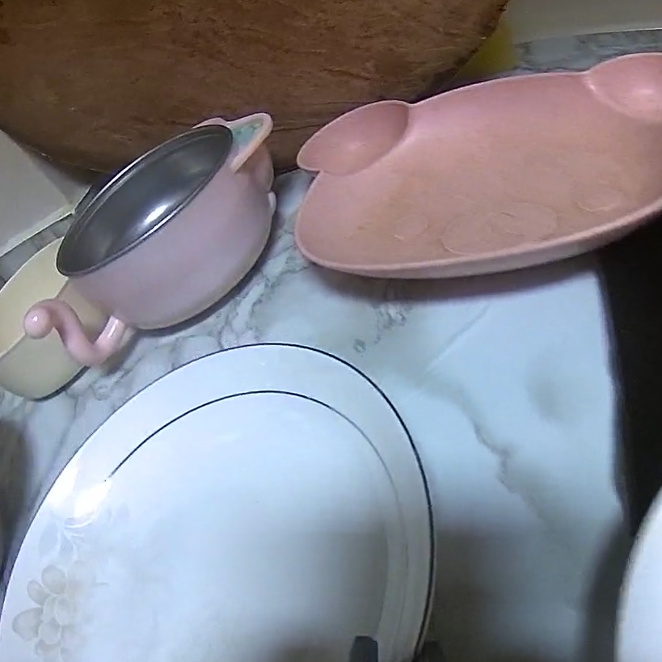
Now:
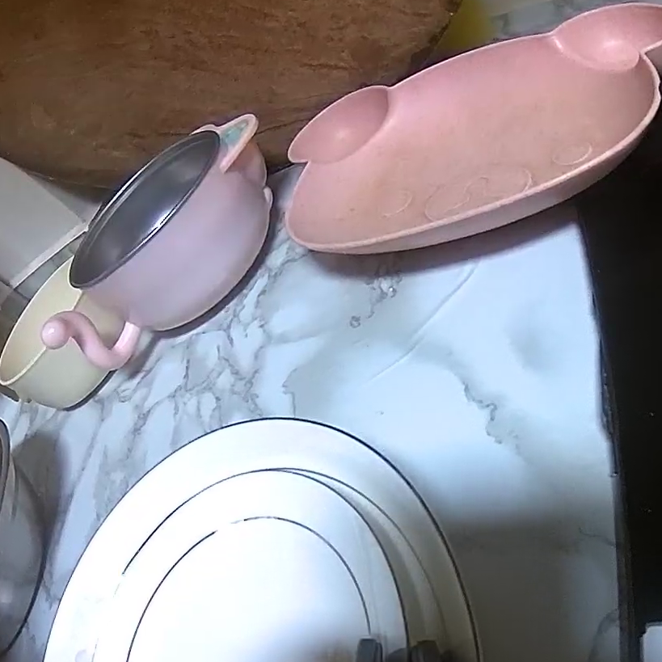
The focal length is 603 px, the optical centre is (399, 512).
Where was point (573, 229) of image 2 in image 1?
[592, 278]
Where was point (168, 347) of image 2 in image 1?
[151, 347]
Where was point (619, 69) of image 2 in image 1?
[651, 120]
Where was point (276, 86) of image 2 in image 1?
[293, 88]
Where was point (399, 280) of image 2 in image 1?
[409, 308]
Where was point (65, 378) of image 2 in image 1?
[41, 368]
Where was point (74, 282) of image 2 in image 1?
[62, 269]
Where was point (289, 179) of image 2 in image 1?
[292, 185]
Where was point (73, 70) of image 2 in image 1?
[86, 44]
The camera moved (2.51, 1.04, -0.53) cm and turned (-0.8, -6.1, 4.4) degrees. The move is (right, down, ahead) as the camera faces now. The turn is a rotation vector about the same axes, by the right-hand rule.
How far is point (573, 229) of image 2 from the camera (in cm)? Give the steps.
In image 1: (592, 278)
Lens distortion: too large to triangulate
Estimated depth ≈ 22.9 cm
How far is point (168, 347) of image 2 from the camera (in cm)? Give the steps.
In image 1: (151, 347)
Lens distortion: too large to triangulate
Estimated depth ≈ 34.8 cm
